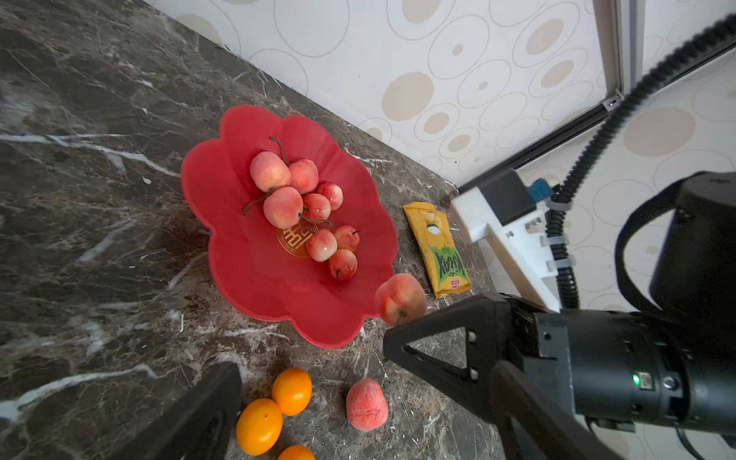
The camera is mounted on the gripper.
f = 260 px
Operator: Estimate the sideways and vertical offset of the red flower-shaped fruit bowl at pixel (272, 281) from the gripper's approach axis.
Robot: 9.3 centimetres left, 7.4 centimetres down
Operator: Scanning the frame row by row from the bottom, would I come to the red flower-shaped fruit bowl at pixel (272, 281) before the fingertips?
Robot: No
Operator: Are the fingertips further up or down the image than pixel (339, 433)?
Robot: Up
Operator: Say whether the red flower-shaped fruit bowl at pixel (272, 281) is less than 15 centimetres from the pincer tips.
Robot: No
